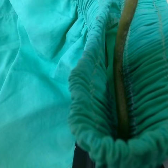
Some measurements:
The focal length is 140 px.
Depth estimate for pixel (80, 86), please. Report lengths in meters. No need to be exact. around 0.07m
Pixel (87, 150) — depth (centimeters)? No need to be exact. around 6cm
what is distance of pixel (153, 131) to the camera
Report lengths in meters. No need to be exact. around 0.06m
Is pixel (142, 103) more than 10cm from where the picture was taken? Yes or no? no
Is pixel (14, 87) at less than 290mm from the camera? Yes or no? yes
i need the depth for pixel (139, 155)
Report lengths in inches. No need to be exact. around 2in
